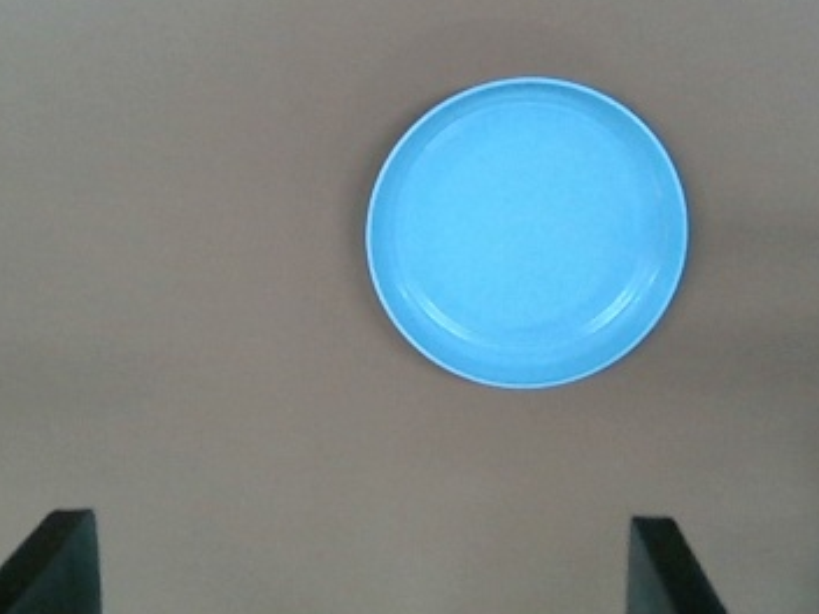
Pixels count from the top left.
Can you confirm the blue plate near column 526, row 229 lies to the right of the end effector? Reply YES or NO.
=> YES
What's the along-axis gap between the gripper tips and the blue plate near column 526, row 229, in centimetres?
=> 41.6
